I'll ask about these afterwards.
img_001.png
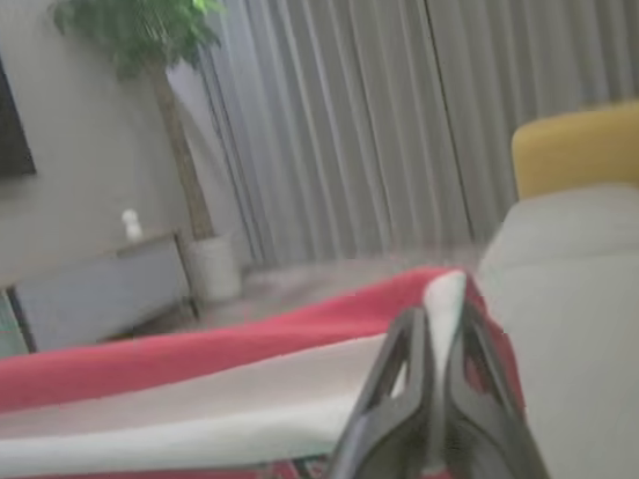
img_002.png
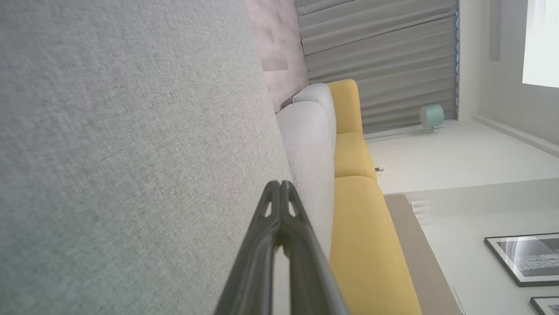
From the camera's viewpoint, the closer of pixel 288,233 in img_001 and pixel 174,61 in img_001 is pixel 174,61 in img_001.
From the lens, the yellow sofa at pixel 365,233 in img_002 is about 4 ft away.
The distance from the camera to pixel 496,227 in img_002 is 5 ft.
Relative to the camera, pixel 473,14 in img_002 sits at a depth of 9 ft.
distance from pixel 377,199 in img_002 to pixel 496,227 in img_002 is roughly 3 ft
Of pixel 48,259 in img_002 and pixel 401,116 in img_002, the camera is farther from pixel 401,116 in img_002.
